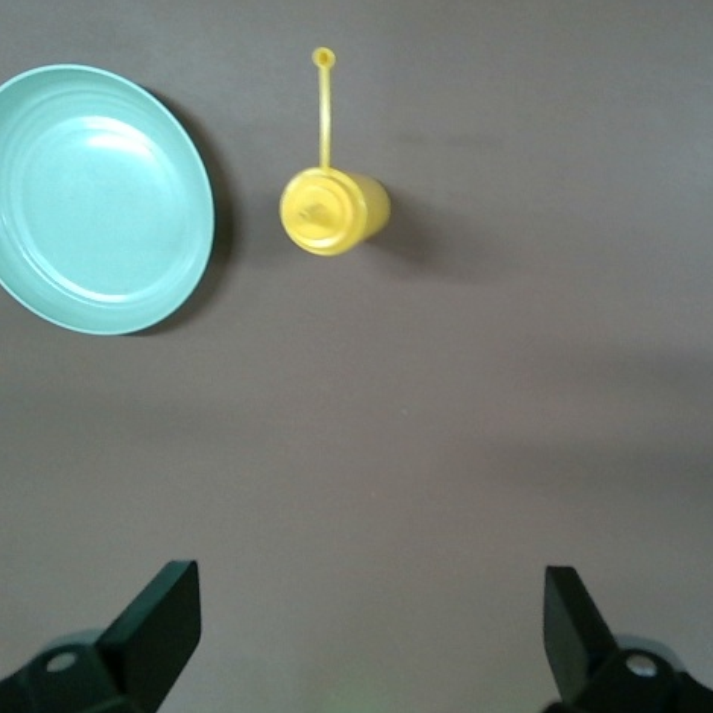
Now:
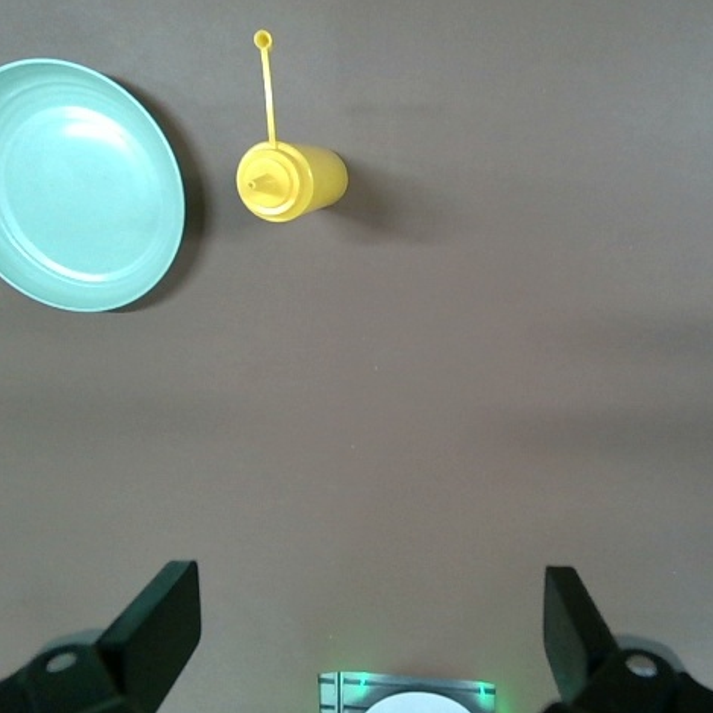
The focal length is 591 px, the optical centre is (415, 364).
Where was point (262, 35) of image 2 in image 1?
[322, 53]
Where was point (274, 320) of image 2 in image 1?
[298, 354]
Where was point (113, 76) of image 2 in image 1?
[147, 87]
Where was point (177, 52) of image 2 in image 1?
[217, 66]
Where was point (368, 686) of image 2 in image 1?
out of view
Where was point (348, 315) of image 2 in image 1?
[379, 354]
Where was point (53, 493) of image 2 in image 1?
[44, 524]
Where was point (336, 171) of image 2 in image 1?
[380, 201]
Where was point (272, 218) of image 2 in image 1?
[318, 250]
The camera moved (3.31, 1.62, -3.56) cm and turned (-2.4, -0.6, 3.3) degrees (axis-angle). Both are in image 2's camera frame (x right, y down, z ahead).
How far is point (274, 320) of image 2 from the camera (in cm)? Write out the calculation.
Same point in image 1: (298, 354)
Lens distortion: small
Corrected for the turn = (298, 354) rotated by (2.4, 0.6, -3.3) degrees = (303, 336)
Parallax in x = 303 - 274 = 29 px
Pixels from centre = 303 - 415 = -112 px
Depth = (focal length × move right - pixels from centre × move ahead) / parallax = (591 × 3.31 - (-112) × (-3.56)) / 29 = (1956.21 - 398.72) / 29 = 1557.49 / 29 = 53.7 cm
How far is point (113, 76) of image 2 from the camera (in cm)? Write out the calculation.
Same point in image 1: (147, 87)
Lens distortion: small
Corrected for the turn = (147, 87) rotated by (2.4, 0.6, -3.3) degrees = (133, 74)
Parallax in x = 133 - 113 = 20 px
Pixels from centre = 133 - 415 = -282 px
Depth = (focal length × move right - pixels from centre × move ahead) / parallax = (591 × 3.31 - (-282) × (-3.56)) / 20 = (1956.21 - 1003.92) / 20 = 952.29 / 20 = 47.6 cm
